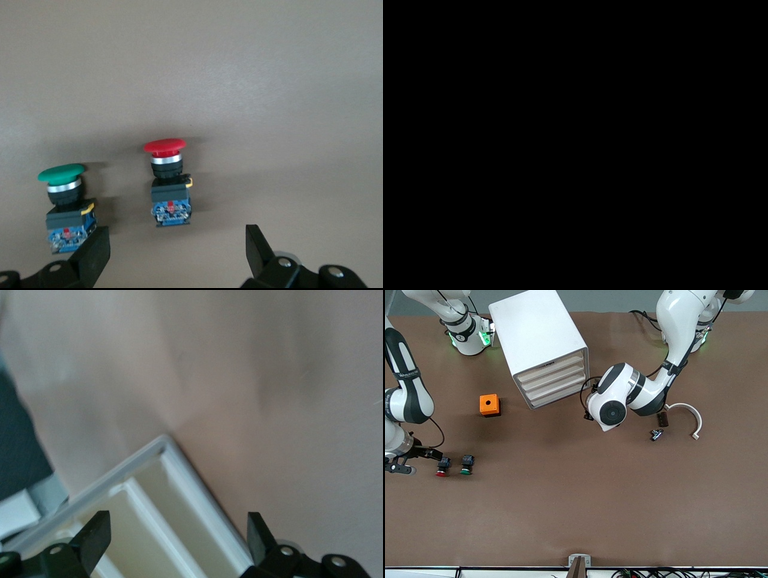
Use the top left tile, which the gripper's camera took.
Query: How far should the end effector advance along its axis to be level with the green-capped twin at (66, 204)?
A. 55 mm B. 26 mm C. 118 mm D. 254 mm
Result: A
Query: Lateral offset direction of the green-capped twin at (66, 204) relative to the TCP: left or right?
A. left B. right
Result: A
